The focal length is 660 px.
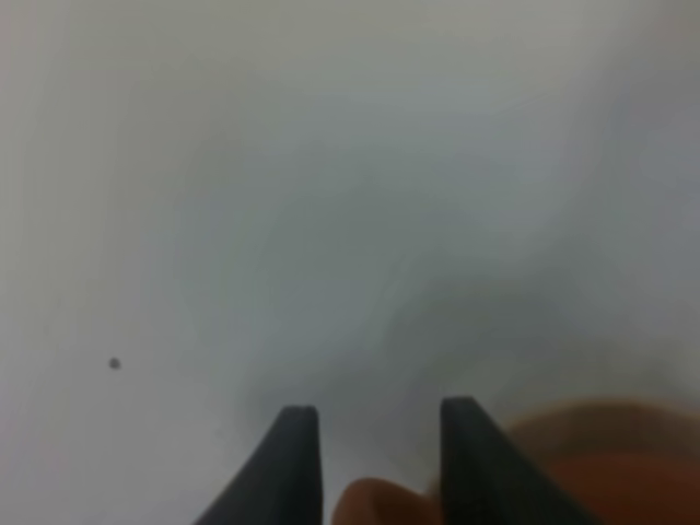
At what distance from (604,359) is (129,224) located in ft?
0.41

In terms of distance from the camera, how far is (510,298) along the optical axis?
0.17 metres

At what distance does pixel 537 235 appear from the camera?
0.17 meters

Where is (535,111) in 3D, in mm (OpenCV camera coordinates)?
(48, -40, 170)

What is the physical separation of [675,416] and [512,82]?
3.60 inches

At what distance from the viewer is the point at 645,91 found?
6.62 inches

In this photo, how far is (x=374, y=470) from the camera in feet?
0.54

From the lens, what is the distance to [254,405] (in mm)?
170

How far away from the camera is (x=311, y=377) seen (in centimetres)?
16.9

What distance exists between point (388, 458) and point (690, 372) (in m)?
0.08

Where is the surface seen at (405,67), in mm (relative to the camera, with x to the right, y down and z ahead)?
(15, -52, 174)

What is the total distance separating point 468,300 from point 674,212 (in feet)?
0.18

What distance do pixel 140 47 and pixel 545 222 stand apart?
0.12 m

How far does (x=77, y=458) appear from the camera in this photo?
0.17 metres

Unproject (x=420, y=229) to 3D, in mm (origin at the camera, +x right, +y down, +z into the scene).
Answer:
(19, -10, 170)

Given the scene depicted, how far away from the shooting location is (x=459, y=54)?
6.81 inches

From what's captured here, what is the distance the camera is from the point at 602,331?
0.16 metres

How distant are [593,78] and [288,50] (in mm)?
79
